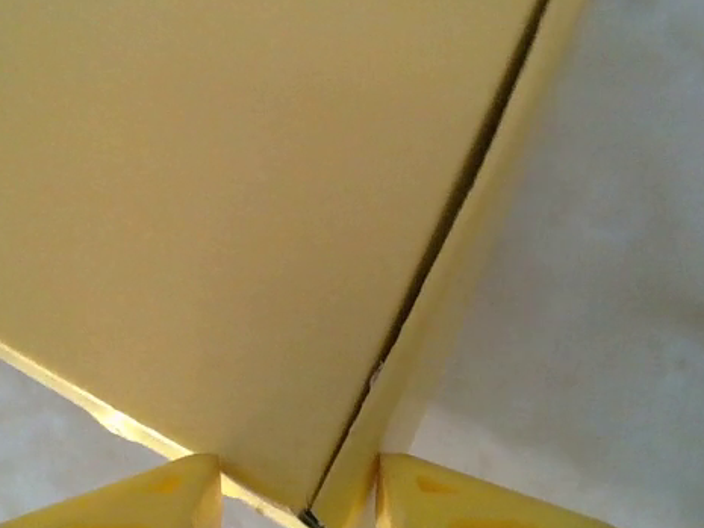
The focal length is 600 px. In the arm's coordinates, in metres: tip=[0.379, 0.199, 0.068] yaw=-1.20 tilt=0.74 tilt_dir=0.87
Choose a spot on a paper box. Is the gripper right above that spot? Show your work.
Paper box: at (188, 165)
Where the gripper would land: (300, 484)
Offset right in the picture ≈ -0.026 m
Offset up in the picture ≈ 0.058 m
Picture right, in the arm's axes = (cos(yaw), sin(yaw)) = (cos(-1.20), sin(-1.20)) = (0.362, -0.932)
Picture up, in the arm's axes = (-sin(yaw), cos(yaw)) = (0.932, 0.362)
Move = offset right * picture right + offset up * picture up = -0.026 * (0.362, -0.932) + 0.058 * (0.932, 0.362) = (0.045, 0.045) m
New position = tip + move = (0.379, 0.199) + (0.045, 0.045) = (0.424, 0.244) m
Distance to move = sqrt(0.045^2 + 0.045^2) = 0.064 m
Lined up (within 0.02 m)? 0.064 >= 0.02, so no
